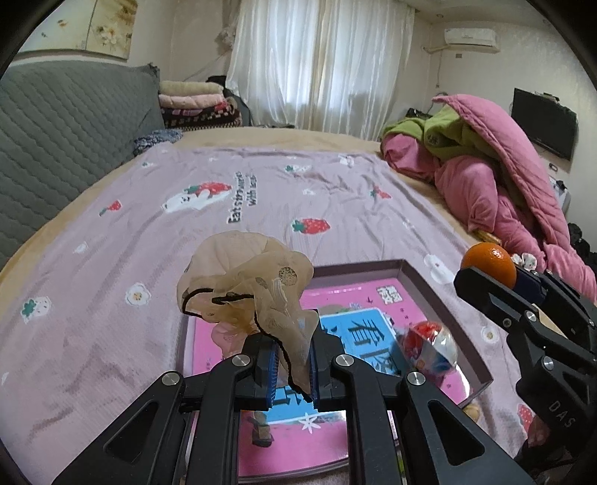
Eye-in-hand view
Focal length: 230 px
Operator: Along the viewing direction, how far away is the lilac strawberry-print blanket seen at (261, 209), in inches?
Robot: 18.0in
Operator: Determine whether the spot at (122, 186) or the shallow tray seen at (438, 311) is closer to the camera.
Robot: the shallow tray seen at (438, 311)
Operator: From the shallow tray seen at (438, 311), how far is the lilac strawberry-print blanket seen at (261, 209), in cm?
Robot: 36.6cm
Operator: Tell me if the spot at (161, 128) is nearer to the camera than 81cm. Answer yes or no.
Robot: no
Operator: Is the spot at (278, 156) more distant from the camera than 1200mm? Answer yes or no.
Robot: no
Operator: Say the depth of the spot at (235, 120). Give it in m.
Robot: 1.583m
